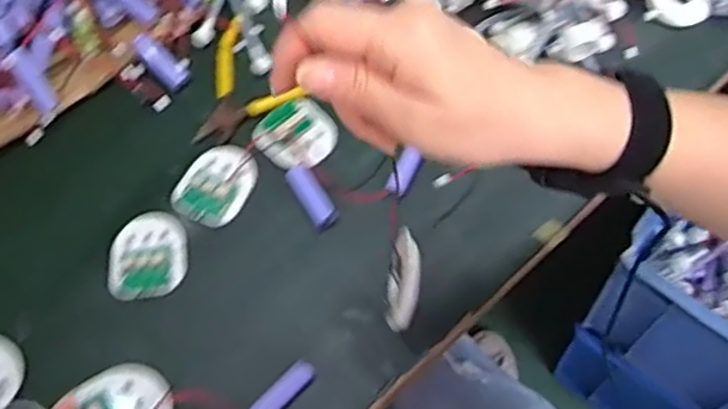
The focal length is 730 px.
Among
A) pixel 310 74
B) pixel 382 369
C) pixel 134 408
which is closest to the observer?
pixel 310 74

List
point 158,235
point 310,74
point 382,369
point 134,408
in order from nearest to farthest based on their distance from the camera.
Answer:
point 310,74 < point 134,408 < point 382,369 < point 158,235

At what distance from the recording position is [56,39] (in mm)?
558

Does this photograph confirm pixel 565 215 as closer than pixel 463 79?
No

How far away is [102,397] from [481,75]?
0.27 m

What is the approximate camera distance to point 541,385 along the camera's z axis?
118.6 cm

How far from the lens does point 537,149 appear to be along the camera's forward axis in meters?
0.32

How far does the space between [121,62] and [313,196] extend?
0.20m

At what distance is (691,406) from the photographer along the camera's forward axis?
92.2 cm

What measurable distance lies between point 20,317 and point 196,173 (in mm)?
154

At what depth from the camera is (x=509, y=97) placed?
0.32m

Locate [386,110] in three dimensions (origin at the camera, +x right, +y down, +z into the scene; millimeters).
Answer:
(9, -39, 304)

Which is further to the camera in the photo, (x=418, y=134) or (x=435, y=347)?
(x=435, y=347)

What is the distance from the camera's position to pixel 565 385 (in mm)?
1181

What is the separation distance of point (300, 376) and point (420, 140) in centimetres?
22.2

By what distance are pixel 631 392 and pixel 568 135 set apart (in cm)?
81.0

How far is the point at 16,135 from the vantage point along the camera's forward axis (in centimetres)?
55.7

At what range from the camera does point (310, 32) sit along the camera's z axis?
0.983 feet

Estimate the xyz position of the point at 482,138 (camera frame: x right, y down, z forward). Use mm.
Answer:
(50, -28, 308)

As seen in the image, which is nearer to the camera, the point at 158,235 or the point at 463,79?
the point at 463,79

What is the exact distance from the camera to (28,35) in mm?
562

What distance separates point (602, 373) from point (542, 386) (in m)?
0.15

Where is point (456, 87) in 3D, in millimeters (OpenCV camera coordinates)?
(38, -48, 300)
